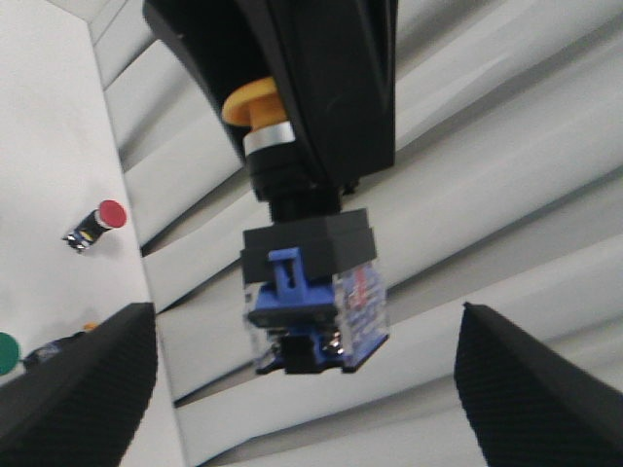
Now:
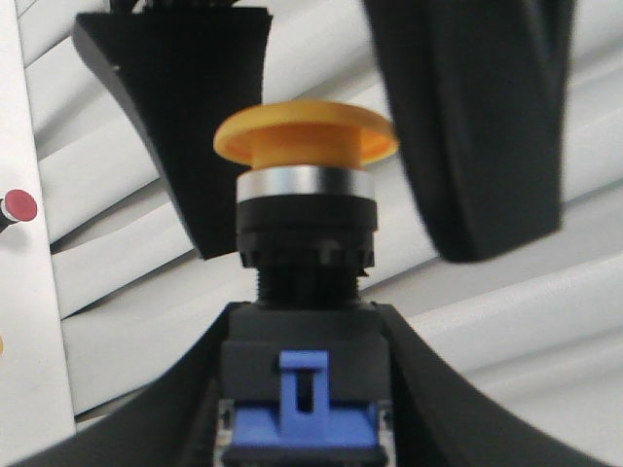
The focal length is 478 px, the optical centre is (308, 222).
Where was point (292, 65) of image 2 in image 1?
hidden
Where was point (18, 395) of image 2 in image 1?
hidden
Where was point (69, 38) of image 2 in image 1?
[139, 58]
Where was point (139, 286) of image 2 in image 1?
[220, 279]
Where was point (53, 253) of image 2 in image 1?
[143, 255]
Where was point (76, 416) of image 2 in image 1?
[175, 402]
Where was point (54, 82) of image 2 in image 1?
[129, 100]
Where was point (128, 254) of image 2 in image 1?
[207, 250]
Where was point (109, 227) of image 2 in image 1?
[189, 227]
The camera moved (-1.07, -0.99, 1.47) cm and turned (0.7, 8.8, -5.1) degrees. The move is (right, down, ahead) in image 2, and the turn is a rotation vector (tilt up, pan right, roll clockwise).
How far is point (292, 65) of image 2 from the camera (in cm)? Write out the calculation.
Match in image 1: hidden, so can't triangulate
Estimated depth ≈ 53.2 cm
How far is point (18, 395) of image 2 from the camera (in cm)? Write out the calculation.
Match in image 1: hidden, so can't triangulate
Estimated depth ≈ 52.9 cm
